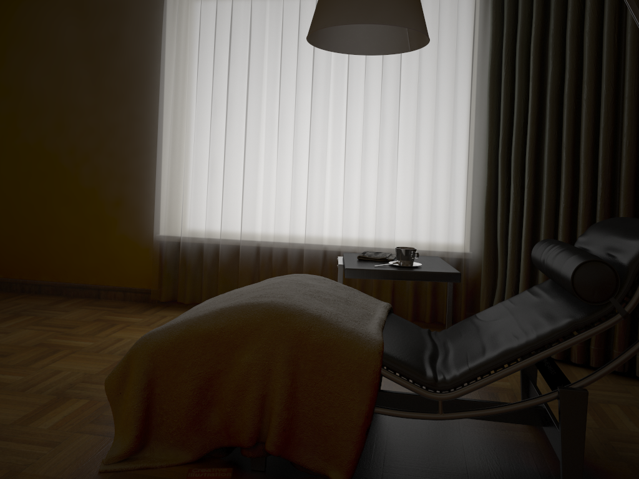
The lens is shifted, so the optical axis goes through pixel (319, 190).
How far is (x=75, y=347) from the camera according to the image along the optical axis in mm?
2804

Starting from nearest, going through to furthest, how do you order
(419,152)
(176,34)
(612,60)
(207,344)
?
(207,344) < (612,60) < (419,152) < (176,34)

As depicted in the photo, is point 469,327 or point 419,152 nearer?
point 469,327

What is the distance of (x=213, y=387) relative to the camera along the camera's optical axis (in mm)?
1711

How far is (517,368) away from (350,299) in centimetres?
64

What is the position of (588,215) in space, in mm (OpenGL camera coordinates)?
(1340, -128, -2749)

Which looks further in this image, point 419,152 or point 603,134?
point 419,152

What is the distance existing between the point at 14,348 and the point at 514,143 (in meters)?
2.83

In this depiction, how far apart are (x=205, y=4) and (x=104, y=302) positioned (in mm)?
2138

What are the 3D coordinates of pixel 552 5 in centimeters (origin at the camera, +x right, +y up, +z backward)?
(122, 97, -289)

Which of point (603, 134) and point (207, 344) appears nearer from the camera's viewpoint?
point (207, 344)

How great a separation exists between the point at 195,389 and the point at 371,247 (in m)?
1.94

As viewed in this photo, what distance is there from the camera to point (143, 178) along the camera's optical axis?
3826 mm

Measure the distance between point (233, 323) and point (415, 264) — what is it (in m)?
1.11

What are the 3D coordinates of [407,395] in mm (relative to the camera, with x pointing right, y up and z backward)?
(303, -711, -1904)

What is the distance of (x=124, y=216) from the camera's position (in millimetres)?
3855

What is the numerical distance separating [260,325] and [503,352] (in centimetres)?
72

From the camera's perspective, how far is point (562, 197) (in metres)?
2.83

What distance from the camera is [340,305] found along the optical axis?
187 centimetres

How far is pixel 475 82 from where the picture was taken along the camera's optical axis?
10.9 ft

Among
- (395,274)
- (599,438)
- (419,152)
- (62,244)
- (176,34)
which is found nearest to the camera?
(599,438)

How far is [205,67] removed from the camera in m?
3.66

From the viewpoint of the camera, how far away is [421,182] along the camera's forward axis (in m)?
3.42
